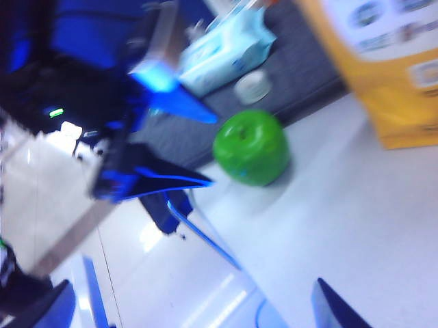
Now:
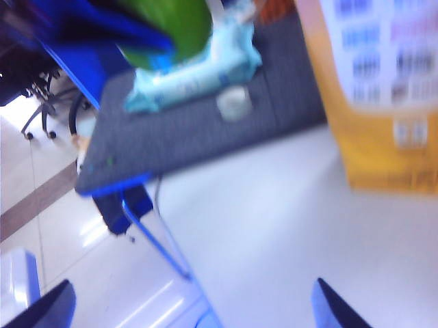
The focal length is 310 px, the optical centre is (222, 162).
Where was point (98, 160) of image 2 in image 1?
hidden
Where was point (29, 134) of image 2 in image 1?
[78, 157]
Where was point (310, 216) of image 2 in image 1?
[343, 184]
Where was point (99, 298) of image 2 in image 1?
[163, 297]
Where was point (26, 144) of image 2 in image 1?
[78, 166]
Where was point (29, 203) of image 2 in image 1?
[88, 217]
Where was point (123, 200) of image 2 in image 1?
[168, 201]
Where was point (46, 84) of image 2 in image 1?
hidden
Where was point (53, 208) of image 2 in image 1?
[110, 219]
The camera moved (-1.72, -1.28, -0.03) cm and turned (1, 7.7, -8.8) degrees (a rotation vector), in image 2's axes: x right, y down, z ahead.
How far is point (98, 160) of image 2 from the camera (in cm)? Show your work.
Same point in image 1: hidden, so can't triangulate
Estimated depth ≈ 48.6 cm
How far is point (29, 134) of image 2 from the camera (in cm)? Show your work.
Same point in image 1: (78, 157)
Lens distortion: small
Corrected for the turn = (78, 157) rotated by (-1, -7.7, 8.8) degrees = (26, 135)
Parallax in x = 26 − 29 = -3 px, too small to triangulate
Estimated depth ≈ 300.9 cm
